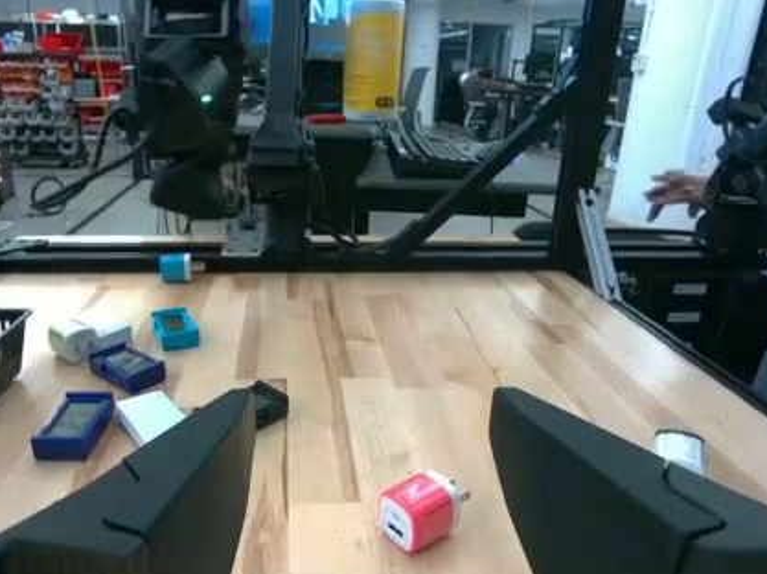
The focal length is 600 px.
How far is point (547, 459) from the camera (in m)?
0.085
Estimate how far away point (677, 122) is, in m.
3.038
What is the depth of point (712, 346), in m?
0.848
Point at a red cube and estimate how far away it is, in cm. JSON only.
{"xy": [418, 514], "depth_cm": 30.5}
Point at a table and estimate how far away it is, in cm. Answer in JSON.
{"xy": [464, 355], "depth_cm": 54.5}
